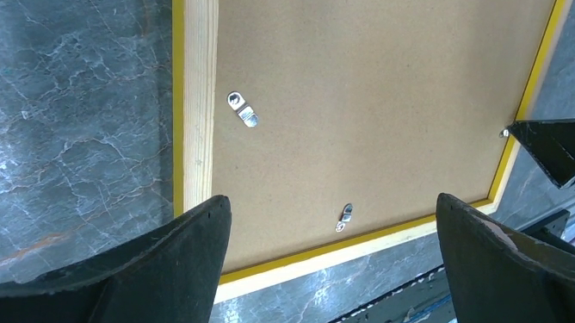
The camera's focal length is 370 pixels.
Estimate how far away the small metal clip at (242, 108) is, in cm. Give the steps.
Actual size ~ 2.3 cm
Endpoints: (230, 94), (256, 125)
Size in pixels = sqrt((256 - 230)**2 + (125 - 94)**2) = 40 px
Distance = focal length * actual size / size in pixels = 370 * 2.3 / 40 = 21.3 cm
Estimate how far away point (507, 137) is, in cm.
38.3
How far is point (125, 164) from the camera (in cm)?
18.8
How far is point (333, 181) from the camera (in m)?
0.27
